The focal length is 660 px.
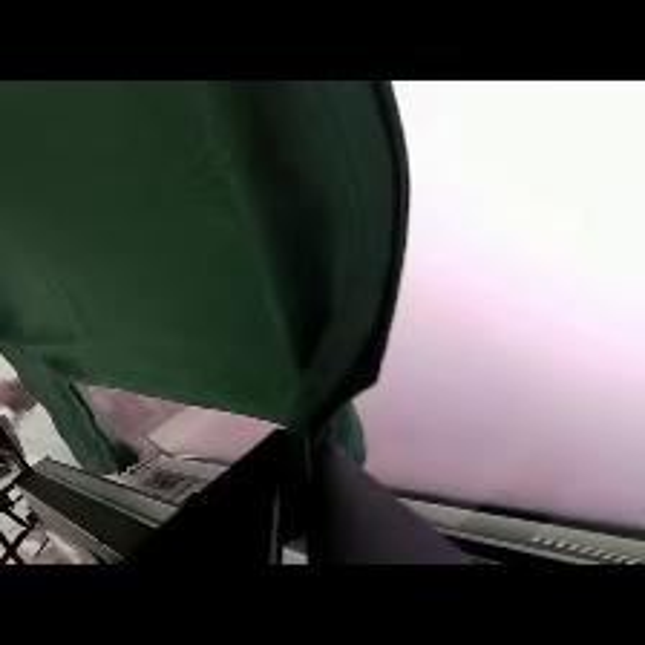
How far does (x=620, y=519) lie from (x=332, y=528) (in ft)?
0.27

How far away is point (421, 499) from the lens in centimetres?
21.6

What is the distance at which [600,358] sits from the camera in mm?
136

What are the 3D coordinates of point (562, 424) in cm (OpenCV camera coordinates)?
(6.5, 1.5, 15.3)

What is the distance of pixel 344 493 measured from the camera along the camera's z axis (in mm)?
124

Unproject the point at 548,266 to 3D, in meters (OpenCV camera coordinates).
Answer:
(0.054, -0.019, 0.133)

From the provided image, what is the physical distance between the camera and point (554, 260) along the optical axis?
13.1 cm

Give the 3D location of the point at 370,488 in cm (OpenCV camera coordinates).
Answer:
(1.7, 2.5, 12.8)

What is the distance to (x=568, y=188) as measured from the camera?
0.398ft

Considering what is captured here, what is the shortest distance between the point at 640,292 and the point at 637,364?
16 mm

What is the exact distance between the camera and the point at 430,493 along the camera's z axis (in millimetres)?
209

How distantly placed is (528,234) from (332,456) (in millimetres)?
61

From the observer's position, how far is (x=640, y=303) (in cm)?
12.3

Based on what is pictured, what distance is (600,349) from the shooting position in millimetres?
135

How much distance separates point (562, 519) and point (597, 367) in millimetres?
52

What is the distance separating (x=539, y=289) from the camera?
5.41 inches
